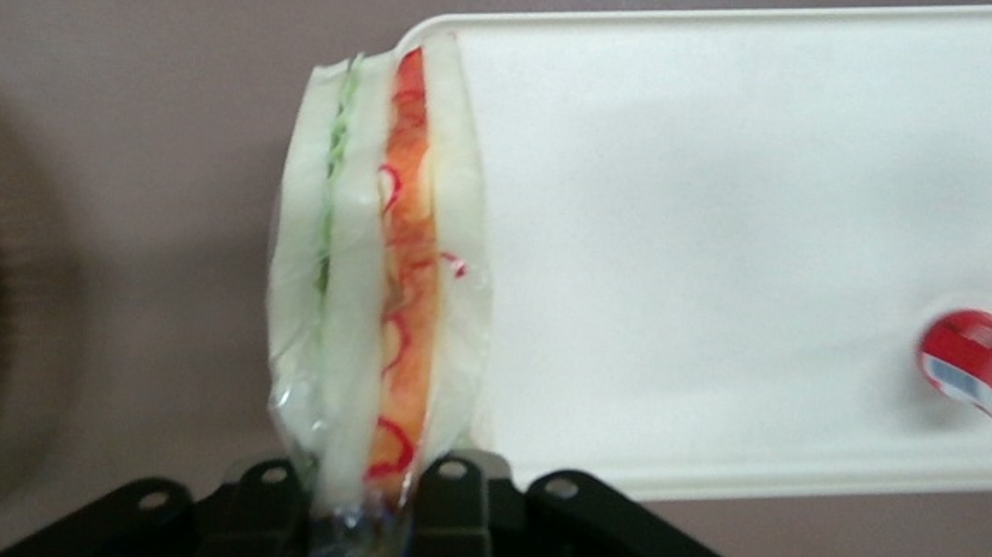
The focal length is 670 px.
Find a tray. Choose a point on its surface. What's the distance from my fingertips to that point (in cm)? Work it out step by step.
Where the fingertips would meet: at (415, 412), depth ≈ 16.3 cm
Tray: at (742, 202), depth ≈ 36.1 cm
Forward = object depth - fingertip depth = 36.1 - 16.3 = 19.8 cm
Right of the fingertips ≈ 16.2 cm
Down from the fingertips ≈ -5.0 cm
Total distance = √(forward² + right² + down²) = √(19.8² + 16.2² + (-5.0)²) = 26.1 cm
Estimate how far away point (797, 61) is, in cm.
35.1
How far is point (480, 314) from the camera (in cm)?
13.7
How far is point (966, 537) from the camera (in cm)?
39.4
